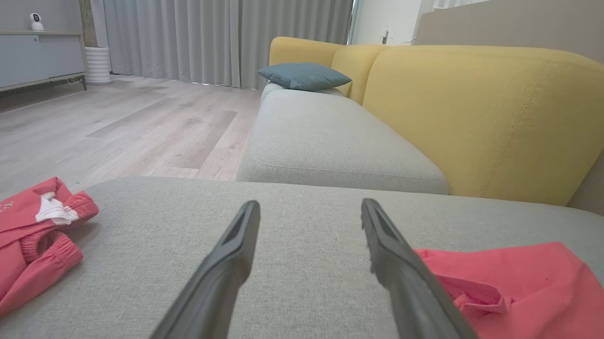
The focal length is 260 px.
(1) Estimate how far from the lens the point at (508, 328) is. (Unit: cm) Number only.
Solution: 17.9
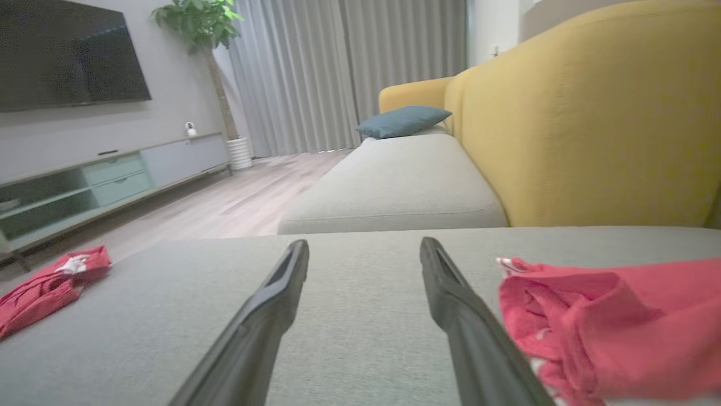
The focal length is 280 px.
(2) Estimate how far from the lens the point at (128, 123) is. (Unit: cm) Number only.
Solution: 236.2
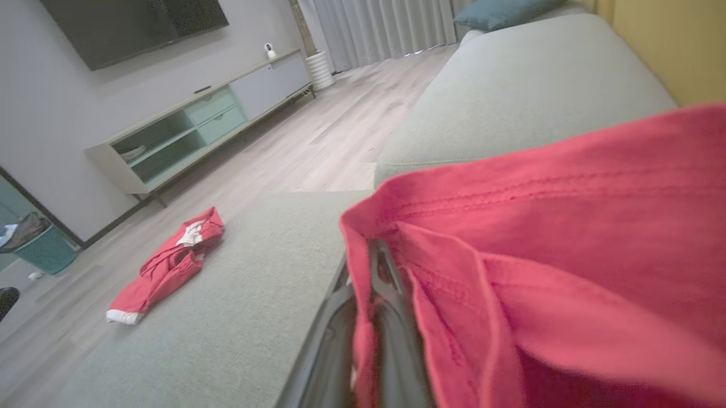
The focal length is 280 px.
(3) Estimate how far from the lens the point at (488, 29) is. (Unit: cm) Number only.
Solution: 124.3
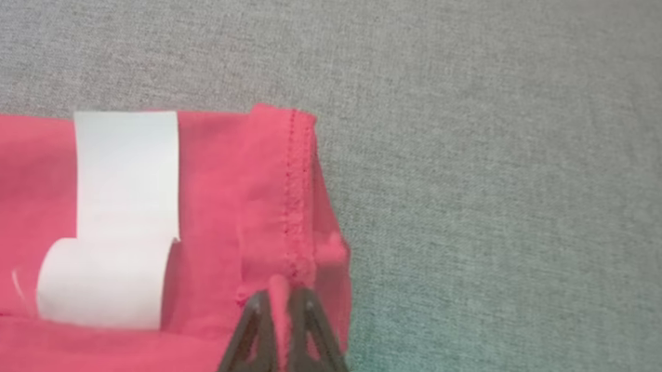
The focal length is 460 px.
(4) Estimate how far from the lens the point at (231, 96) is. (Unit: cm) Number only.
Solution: 18.0
